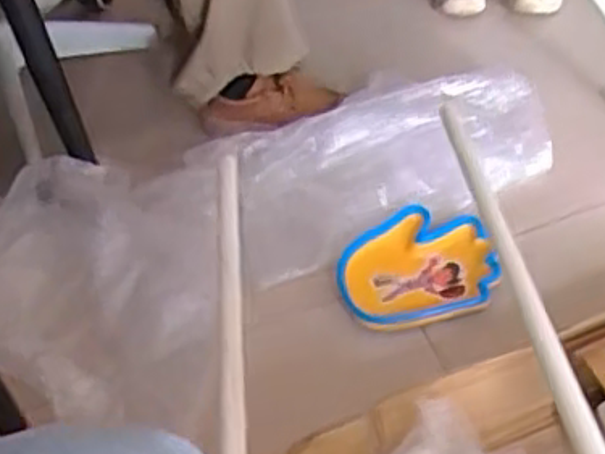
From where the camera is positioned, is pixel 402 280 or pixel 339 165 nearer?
pixel 402 280

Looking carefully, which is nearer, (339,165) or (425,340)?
(425,340)

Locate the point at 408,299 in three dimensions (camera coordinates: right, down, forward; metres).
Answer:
(0.119, 0.081, 1.042)

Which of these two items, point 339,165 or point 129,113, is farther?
point 129,113

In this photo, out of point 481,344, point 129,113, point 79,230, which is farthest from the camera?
point 129,113

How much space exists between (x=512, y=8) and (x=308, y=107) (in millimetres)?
434

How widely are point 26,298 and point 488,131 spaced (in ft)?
1.935

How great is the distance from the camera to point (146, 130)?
4.518ft

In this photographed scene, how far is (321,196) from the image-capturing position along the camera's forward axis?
1157mm

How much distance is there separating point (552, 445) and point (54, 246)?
1.892 feet

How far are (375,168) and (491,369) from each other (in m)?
0.347

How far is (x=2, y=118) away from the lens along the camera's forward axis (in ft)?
4.540

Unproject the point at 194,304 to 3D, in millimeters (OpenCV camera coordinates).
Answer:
(-115, 84, 1028)

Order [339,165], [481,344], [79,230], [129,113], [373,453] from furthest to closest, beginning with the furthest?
[129,113] > [339,165] > [79,230] > [481,344] > [373,453]

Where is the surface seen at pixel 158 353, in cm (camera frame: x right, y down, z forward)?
(-15.2, 13.5, 102.5)

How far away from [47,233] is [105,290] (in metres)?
0.092

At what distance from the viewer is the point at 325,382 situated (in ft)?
3.278

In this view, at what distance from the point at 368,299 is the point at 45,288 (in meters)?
0.349

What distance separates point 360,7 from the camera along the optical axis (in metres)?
1.399

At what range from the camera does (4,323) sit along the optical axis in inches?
41.25

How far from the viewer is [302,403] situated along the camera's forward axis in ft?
3.270

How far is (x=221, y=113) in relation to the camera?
1279 mm

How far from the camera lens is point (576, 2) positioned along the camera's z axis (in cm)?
142.9
